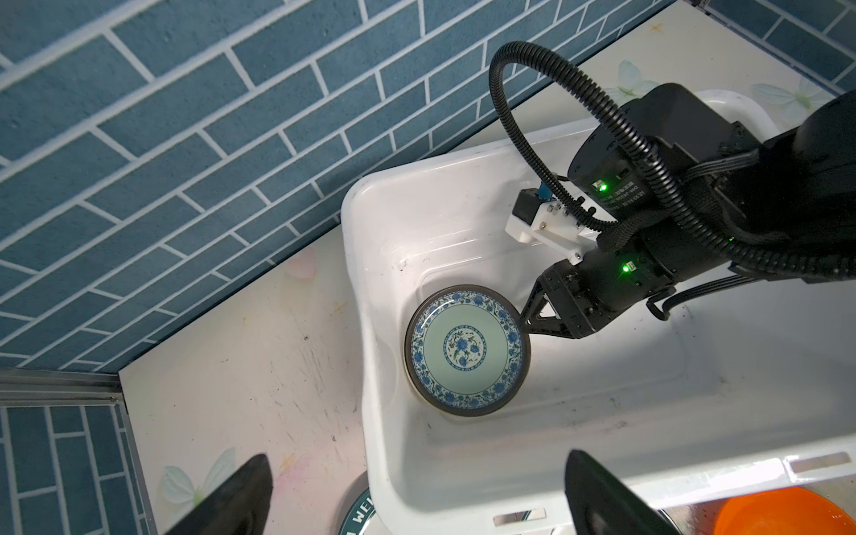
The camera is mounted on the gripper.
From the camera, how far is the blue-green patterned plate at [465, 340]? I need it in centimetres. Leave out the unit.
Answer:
38.5
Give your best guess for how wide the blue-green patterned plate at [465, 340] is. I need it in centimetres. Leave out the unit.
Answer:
15.2
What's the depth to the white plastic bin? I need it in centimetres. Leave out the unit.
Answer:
34.8
